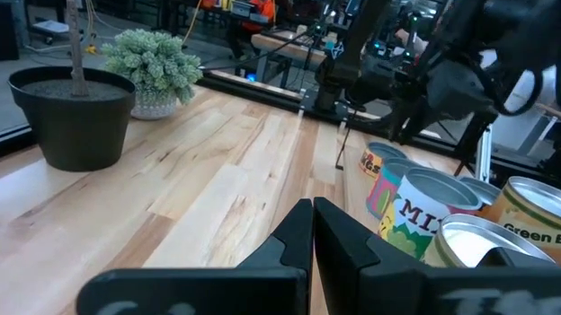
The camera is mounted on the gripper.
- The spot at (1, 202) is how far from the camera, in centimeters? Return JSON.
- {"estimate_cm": 29.0}
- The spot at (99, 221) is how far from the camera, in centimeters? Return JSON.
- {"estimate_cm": 29.6}
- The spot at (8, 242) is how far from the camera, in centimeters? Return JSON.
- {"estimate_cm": 25.4}
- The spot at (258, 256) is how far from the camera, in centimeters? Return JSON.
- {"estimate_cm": 6.3}
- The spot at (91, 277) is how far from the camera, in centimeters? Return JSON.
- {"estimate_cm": 25.1}
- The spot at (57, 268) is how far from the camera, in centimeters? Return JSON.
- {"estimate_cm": 24.3}
